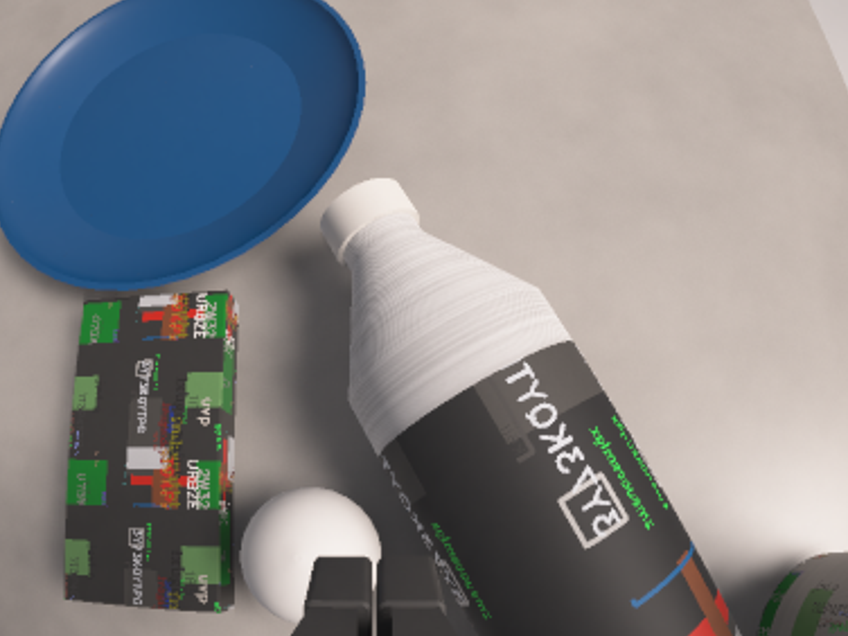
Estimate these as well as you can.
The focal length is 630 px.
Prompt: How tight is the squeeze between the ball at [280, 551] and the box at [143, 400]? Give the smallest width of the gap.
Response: 1 cm

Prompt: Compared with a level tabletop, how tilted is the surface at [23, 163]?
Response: 30°

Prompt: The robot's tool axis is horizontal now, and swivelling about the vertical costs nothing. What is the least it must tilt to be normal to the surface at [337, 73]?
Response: 58°

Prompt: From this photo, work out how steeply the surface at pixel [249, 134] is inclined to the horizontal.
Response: 0°

